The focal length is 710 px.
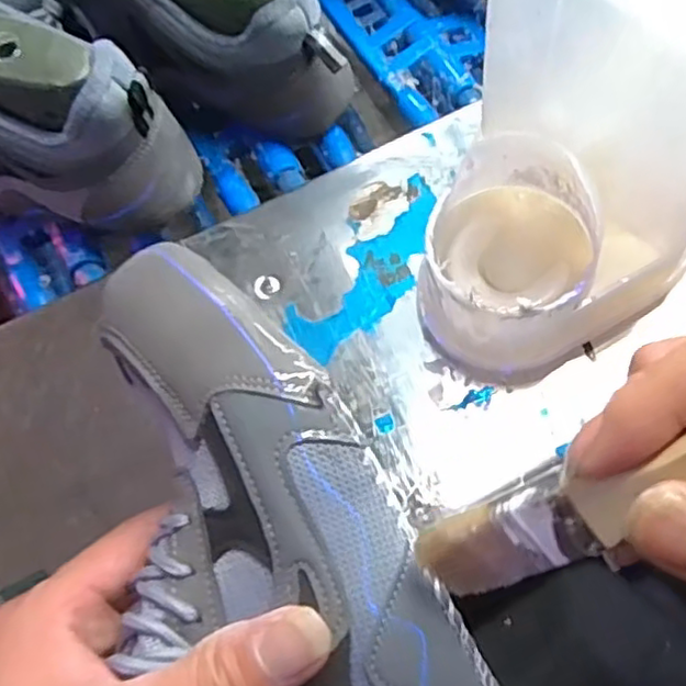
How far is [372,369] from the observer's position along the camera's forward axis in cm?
39.9

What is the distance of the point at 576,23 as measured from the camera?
11.48 inches

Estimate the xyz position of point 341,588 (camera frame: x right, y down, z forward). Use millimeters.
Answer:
(1, 79, 226)

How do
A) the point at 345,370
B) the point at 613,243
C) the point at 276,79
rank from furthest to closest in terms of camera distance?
the point at 276,79, the point at 345,370, the point at 613,243

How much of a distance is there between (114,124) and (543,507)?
0.324m

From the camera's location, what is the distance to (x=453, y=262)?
0.372 metres

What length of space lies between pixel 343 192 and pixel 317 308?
81mm

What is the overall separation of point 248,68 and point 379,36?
146 mm

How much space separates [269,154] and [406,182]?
0.114 m

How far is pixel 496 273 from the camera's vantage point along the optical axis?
0.400 m

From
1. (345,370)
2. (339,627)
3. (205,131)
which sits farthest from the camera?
(205,131)

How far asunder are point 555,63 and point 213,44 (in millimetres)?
218

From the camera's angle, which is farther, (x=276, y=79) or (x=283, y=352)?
(x=276, y=79)

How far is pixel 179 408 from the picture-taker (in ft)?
0.815

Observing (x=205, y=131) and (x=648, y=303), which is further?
(x=205, y=131)

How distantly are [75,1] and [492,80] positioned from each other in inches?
11.11

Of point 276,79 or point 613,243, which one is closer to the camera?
point 613,243

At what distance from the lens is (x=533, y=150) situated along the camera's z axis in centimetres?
34.7

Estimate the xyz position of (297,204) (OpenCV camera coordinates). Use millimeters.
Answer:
(-23, -83, 452)

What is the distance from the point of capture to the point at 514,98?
1.162 ft

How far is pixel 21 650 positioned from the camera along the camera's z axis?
237 millimetres

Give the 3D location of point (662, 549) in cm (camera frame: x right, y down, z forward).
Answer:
(7.1, 4.6, 14.4)

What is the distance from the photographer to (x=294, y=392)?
0.235 meters
